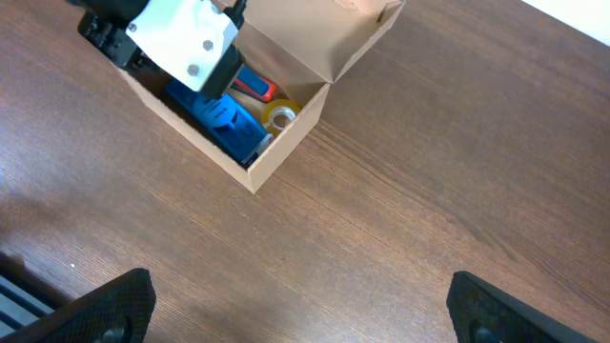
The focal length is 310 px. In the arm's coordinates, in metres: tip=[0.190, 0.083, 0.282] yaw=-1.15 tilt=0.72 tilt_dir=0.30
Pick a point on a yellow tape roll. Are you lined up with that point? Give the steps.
Yellow tape roll: at (280, 110)
Spot straight below the gripper: (278, 266)
Gap right in the image: about -0.004 m
Gap up in the image: about 0.200 m
Image right, in the arm's axes = (cos(yaw), sin(yaw)) = (cos(-1.15), sin(-1.15)) = (0.408, -0.913)
Image up, in the arm's axes = (-sin(yaw), cos(yaw)) = (0.913, 0.408)
Move = gap right * image right + gap up * image up = -0.004 * (0.408, -0.913) + 0.200 * (0.913, 0.408) = (0.181, 0.085) m
New position = tip + move = (0.190, 0.083) + (0.181, 0.085) = (0.371, 0.168) m
Distance to move = sqrt(0.181^2 + 0.085^2) = 0.200 m
Lined up (within 0.02 m)? 0.200 >= 0.02, so no
